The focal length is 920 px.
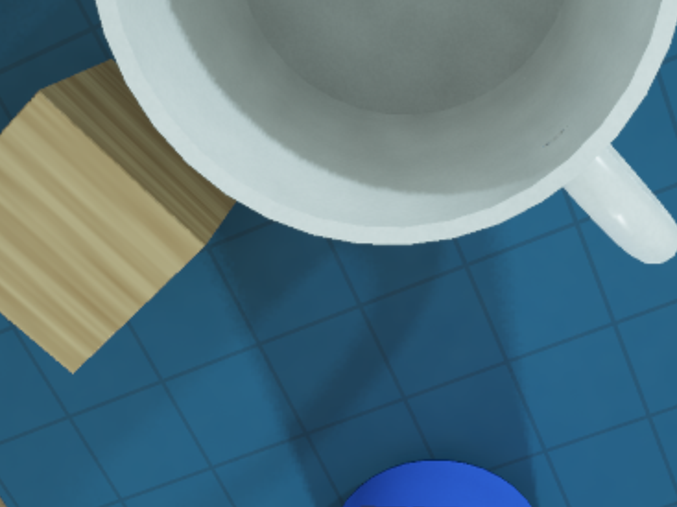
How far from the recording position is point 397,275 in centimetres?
25.5

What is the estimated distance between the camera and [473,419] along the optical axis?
0.268 m

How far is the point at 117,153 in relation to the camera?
8.08 inches

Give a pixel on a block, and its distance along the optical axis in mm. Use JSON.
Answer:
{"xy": [74, 214], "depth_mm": 207}

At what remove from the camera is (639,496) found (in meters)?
0.272

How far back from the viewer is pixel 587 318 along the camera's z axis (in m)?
0.254

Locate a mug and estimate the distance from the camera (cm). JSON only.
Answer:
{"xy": [401, 78], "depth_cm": 23.2}

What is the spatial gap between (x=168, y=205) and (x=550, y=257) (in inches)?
4.15

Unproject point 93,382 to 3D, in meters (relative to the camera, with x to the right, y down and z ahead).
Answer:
(-0.073, 0.038, 0.276)

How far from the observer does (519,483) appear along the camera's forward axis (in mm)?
274

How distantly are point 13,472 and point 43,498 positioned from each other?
1.2 centimetres

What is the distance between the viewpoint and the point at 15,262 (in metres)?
0.212

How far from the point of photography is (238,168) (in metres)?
0.154

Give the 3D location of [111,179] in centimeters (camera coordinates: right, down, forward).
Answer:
(-4.9, -1.6, 20.3)
